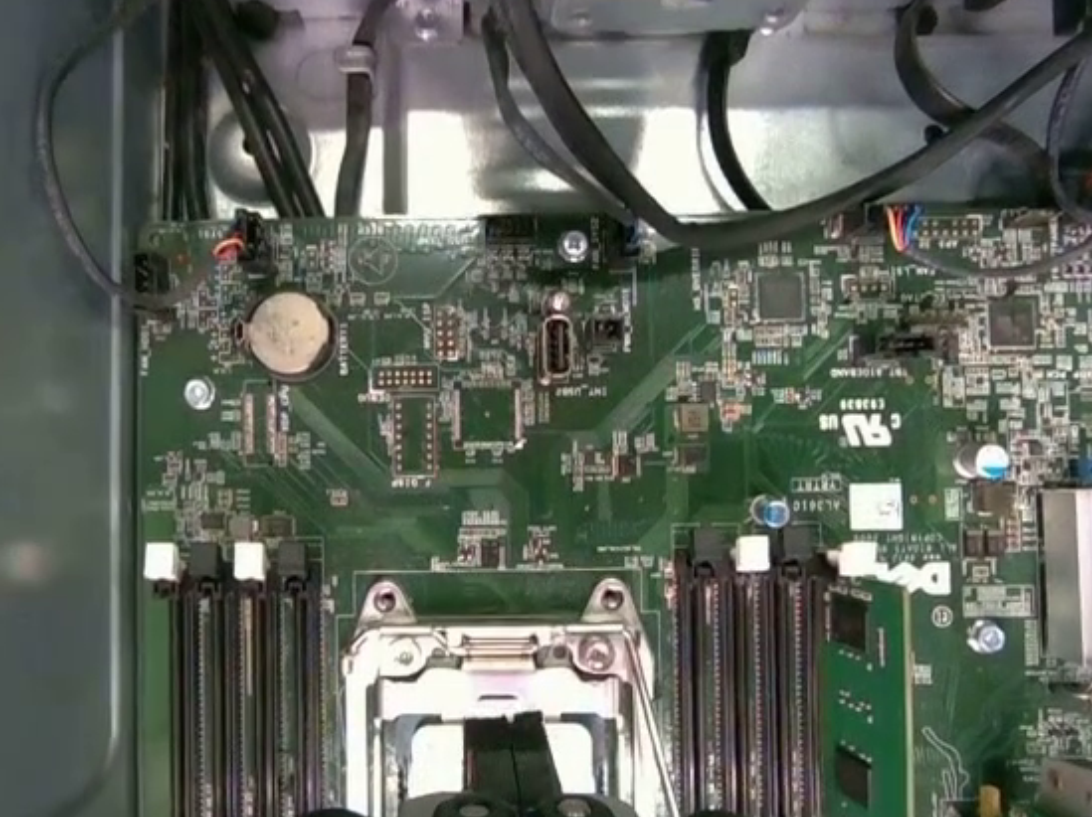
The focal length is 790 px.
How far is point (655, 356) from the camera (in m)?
0.198
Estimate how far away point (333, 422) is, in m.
0.198
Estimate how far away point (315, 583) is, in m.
0.195
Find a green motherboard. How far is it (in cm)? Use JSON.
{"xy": [758, 490], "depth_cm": 19.6}
